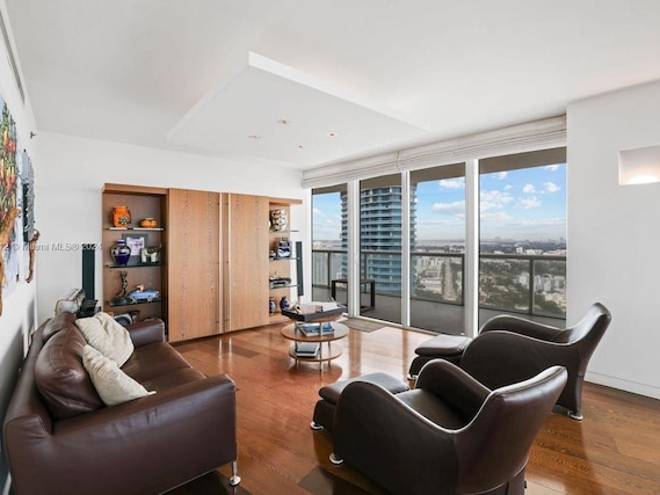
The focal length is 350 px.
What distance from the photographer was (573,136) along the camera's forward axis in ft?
10.5

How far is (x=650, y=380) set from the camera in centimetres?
286

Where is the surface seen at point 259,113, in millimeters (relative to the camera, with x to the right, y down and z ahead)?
(-525, -996, 2622)

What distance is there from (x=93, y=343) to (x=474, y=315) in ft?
12.6

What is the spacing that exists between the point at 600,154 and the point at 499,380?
2.14m

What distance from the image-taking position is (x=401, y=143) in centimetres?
441

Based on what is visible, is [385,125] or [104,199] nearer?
[385,125]

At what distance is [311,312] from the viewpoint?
11.7 feet

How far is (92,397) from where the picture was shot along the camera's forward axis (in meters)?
1.62

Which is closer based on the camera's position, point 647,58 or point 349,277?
point 647,58

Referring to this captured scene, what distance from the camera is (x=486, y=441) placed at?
133 cm

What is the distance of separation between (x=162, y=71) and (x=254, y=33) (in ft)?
2.86

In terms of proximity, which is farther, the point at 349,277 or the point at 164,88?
the point at 349,277

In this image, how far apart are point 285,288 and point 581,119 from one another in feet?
14.0

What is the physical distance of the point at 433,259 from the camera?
4788 millimetres

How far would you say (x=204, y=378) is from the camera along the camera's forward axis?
2.03m

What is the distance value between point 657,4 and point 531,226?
244 cm

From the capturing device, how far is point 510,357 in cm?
255

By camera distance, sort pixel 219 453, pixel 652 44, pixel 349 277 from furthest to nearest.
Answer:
pixel 349 277
pixel 652 44
pixel 219 453

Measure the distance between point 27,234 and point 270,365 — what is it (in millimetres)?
2300

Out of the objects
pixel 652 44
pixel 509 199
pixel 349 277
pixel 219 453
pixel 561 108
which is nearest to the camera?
pixel 219 453

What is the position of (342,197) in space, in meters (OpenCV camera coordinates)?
(0.21, -0.82, 5.84)

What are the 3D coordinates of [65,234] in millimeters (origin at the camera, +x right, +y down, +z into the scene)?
(-2970, -143, 3971)
